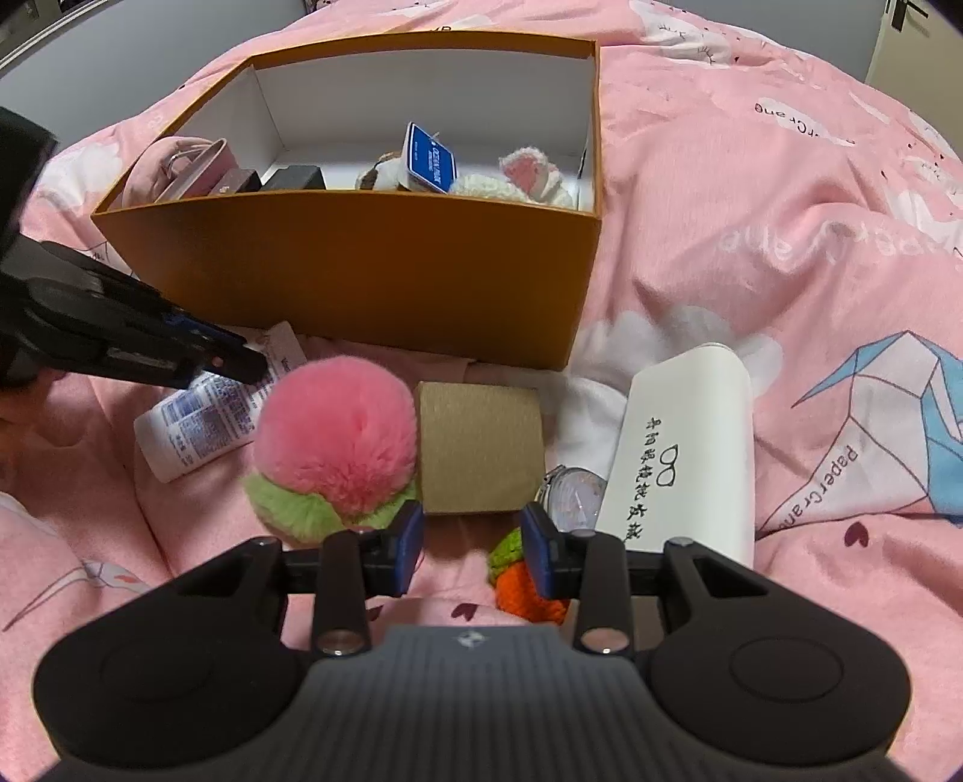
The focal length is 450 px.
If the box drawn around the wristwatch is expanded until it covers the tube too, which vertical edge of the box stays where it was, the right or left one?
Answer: Right.
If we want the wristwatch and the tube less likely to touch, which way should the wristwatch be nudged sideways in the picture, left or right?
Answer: Right.
